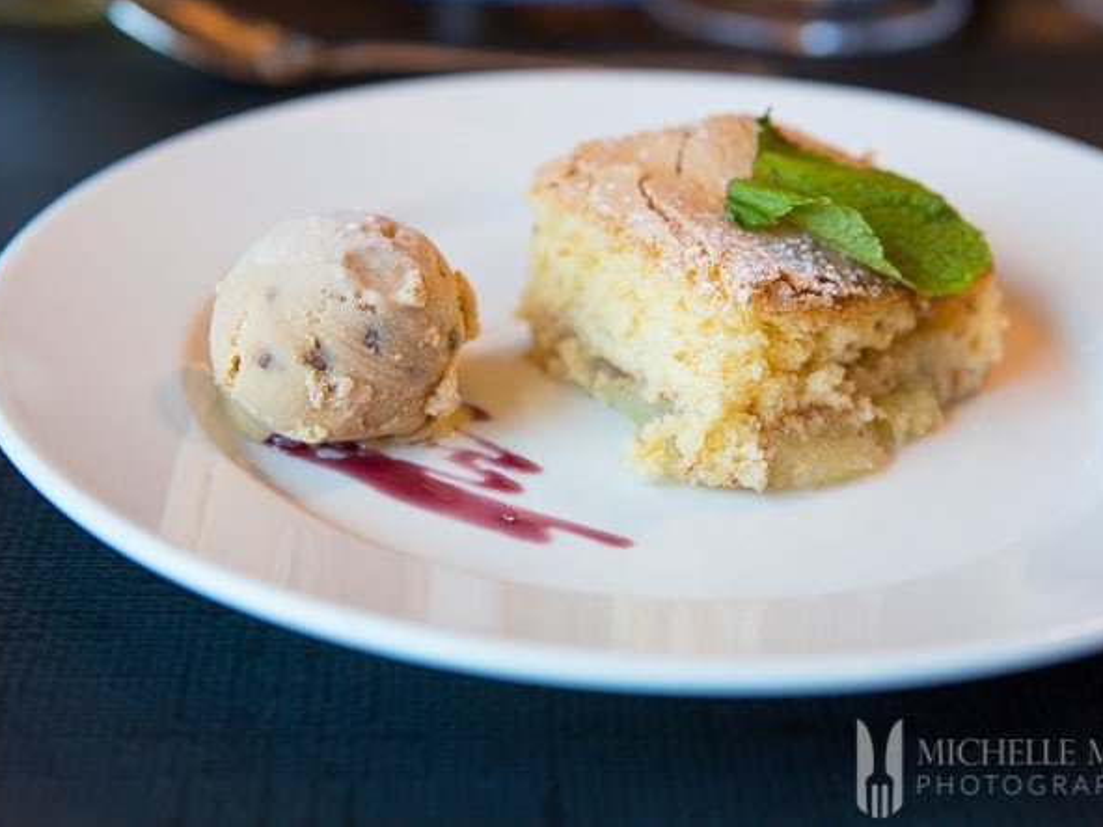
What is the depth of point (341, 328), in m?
0.38
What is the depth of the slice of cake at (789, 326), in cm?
39.2
